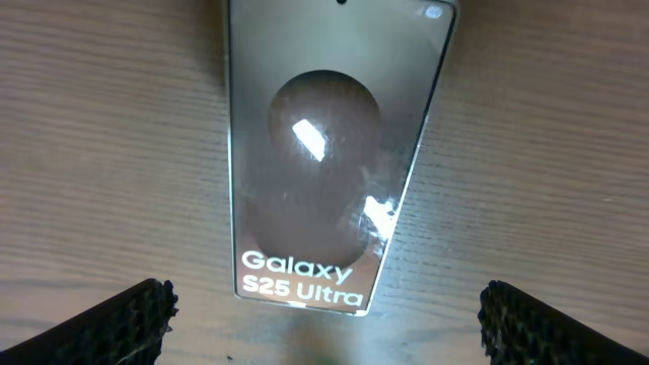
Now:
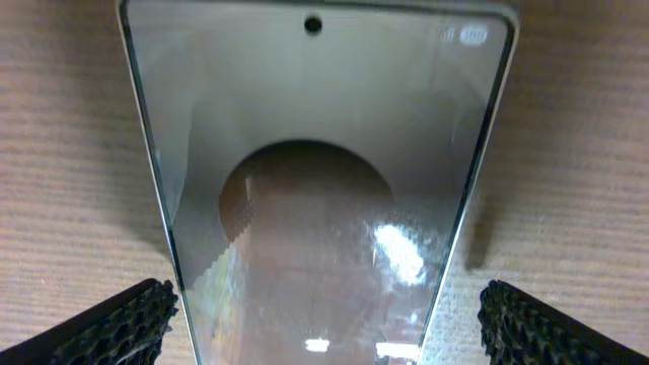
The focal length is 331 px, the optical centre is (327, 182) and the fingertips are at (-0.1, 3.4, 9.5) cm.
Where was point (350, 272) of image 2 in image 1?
[348, 169]
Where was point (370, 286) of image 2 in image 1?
[360, 179]
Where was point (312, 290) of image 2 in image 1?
[321, 181]
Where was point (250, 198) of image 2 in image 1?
[288, 112]
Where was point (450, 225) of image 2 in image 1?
[414, 138]
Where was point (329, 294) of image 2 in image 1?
[332, 184]
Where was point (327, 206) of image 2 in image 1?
[337, 119]
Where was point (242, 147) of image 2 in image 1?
[285, 75]
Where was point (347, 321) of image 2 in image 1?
[342, 207]
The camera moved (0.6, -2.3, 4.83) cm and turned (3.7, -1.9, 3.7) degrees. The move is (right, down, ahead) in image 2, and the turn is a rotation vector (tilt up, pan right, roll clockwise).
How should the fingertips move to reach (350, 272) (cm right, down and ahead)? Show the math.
Same point in image 1: (348, 169)
Lens distortion: small
Corrected for the turn = (348, 169) rotated by (-3.7, 1.9, -3.7) degrees = (359, 189)
Disparity in y = 189 − 272 = -83 px
Pixels from centre = 189 − 182 = 7 px
Depth = (focal length × move down − pixels from centre × move ahead) / disparity = (331 × (-2.3) − 7 × 4.83) / (-83) = (-761.3 − 33.81) / (-83) = -795.11 / (-83) = 9.6 cm
Right of the camera = (x − centre x) × depth / focal length = (350 − 327) × 9.6 / 331 = 0.7 cm
Down from the camera = (y − centre y) × depth / focal length = (272 − 182) × 9.6 / 331 = 2.6 cm
From the fingertips = (right, down, depth) − fingertips = (0.7, 2.6, 9.6) − (-0.1, 3.4, 9.5) = (0.8, -0.8, 0.1) cm
Is that point where the fingertips would close? yes
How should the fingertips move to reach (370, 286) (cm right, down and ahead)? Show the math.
Same point in image 1: (360, 179)
Lens distortion: small
Corrected for the turn = (360, 179) rotated by (-3.7, 1.9, -3.7) degrees = (372, 198)
Disparity in y = 198 − 286 = -88 px
Pixels from centre = 198 − 182 = 16 px
Depth = (focal length × move down − pixels from centre × move ahead) / disparity = (331 × (-2.3) − 16 × 4.83) / (-88) = (-761.3 − 77.28) / (-88) = -838.58 / (-88) = 9.5 cm
Right of the camera = (x − centre x) × depth / focal length = (370 − 327) × 9.5 / 331 = 1.2 cm
Down from the camera = (y − centre y) × depth / focal length = (286 − 182) × 9.5 / 331 = 3.0 cm
From the fingertips = (right, down, depth) − fingertips = (1.2, 3.0, 9.5) − (-0.1, 3.4, 9.5) = (1.3, -0.4, 0.0) cm
Is that point where the fingertips would close? yes
